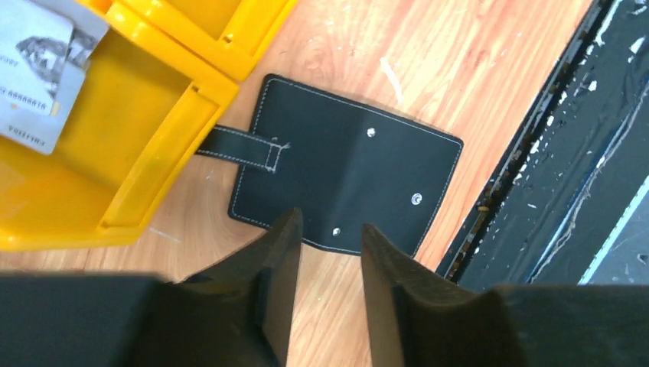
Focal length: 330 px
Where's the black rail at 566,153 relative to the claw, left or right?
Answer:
Right
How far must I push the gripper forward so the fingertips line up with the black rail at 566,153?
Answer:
117 millimeters
